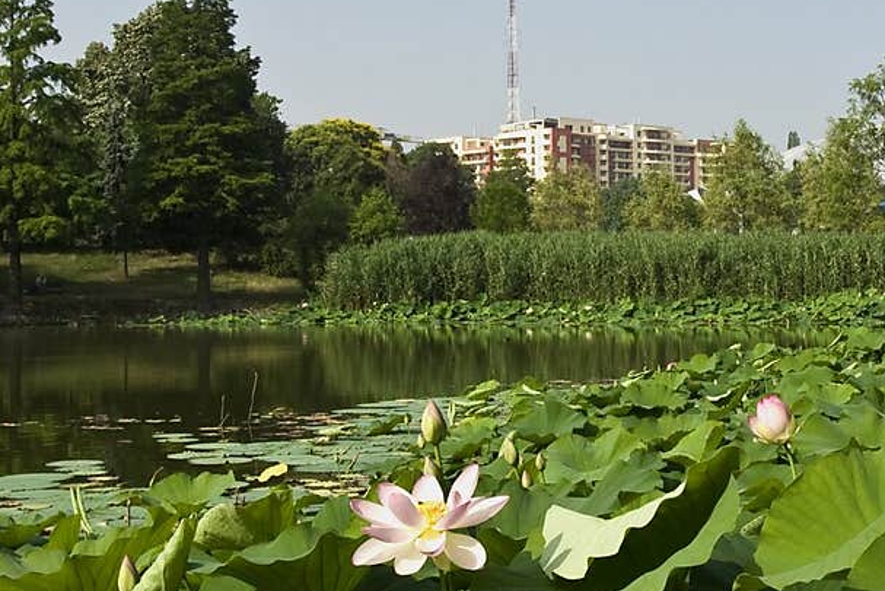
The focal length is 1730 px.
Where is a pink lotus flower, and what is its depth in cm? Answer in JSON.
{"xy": [425, 524], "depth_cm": 223.4}
